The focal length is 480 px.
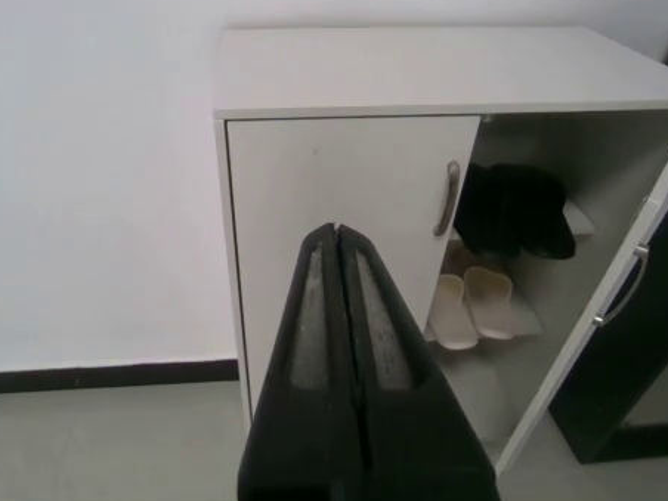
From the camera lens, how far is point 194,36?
61.0 centimetres

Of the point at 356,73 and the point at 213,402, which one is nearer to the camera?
the point at 356,73

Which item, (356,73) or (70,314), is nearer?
(356,73)

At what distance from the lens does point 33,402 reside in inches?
37.40

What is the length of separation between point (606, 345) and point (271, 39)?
28.81 inches

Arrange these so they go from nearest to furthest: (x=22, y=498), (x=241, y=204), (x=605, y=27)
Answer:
(x=241, y=204) → (x=605, y=27) → (x=22, y=498)

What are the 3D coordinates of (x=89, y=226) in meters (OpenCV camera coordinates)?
(-0.393, -0.038, 0.751)

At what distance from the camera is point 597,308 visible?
2.123 feet

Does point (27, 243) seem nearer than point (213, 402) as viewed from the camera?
Yes

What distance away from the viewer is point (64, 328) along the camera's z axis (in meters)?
0.879

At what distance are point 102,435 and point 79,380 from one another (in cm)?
12.6

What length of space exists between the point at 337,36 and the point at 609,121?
1.136ft

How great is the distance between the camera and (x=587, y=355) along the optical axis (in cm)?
90.7

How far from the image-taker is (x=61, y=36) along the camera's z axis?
23.04 inches

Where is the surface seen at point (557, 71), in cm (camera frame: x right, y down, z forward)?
(23.0, -18.5, 52.5)

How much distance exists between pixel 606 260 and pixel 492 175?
0.183m

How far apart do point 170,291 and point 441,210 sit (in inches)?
21.50

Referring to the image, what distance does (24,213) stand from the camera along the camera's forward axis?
2.358 ft

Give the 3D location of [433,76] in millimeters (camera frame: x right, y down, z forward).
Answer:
(97, -172, 494)

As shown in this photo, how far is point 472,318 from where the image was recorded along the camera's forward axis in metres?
0.773

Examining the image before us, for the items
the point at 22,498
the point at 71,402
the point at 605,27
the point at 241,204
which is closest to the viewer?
the point at 241,204

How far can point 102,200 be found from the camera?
28.59 inches

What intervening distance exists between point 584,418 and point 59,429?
3.311 feet
